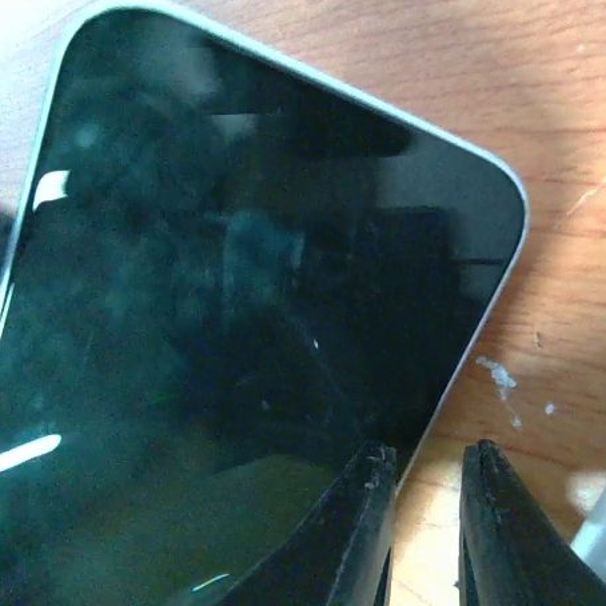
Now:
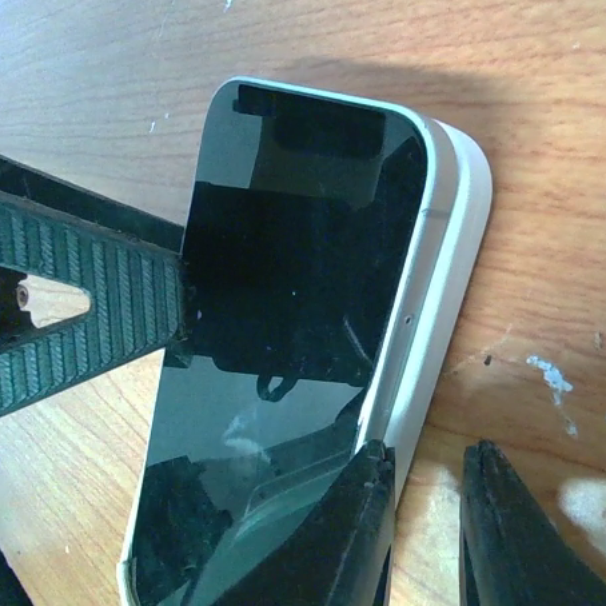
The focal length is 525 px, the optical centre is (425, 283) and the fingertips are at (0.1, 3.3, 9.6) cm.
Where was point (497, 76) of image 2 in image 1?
[448, 108]
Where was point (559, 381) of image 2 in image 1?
[505, 378]
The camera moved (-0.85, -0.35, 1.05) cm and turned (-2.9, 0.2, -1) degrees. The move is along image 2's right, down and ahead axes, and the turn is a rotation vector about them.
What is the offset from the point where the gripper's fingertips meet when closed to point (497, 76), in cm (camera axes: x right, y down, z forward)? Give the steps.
In image 1: (448, 108)
Lens distortion: small
Corrected for the turn = (448, 108) rotated by (2.9, -0.2, 1) degrees = (450, 78)
Shift in x = 450 - 497 = -47 px
Pixels from centre = 450 - 425 = 25 px
Depth = (focal length · move right - pixels from centre · move ahead) / shift = (525 · (-0.85) - 25 · 1.05) / (-47) = (-446.25 - 26.25) / (-47) = -472.5 / (-47) = 10.1 cm
Right of the camera = (x - centre x) · depth / focal length = (497 - 425) · 10.1 / 525 = 1.4 cm
Down from the camera = (y - centre y) · depth / focal length = (76 - 283) · 10.1 / 525 = -4.0 cm
From the fingertips = (right, down, depth) - fingertips = (1.4, -4.0, 10.1) - (0.1, 3.3, 9.6) = (1.3, -7.3, 0.5) cm
Between the fingers? no
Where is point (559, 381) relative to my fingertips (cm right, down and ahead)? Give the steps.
In image 1: (505, 378)
Lens distortion: small
Corrected for the turn = (505, 378) rotated by (2.9, -0.2, 1) degrees = (501, 352)
Shift in x = 501 - 559 = -58 px
Pixels from centre = 501 - 425 = 76 px
Depth = (focal length · move right - pixels from centre · move ahead) / shift = (525 · (-0.85) - 76 · 1.05) / (-58) = (-446.25 - 79.8) / (-58) = -526.05 / (-58) = 9.1 cm
Right of the camera = (x - centre x) · depth / focal length = (559 - 425) · 9.1 / 525 = 2.3 cm
Down from the camera = (y - centre y) · depth / focal length = (381 - 283) · 9.1 / 525 = 1.7 cm
From the fingertips = (right, down, depth) - fingertips = (2.3, 1.7, 9.1) - (0.1, 3.3, 9.6) = (2.2, -1.6, -0.5) cm
Between the fingers? maybe
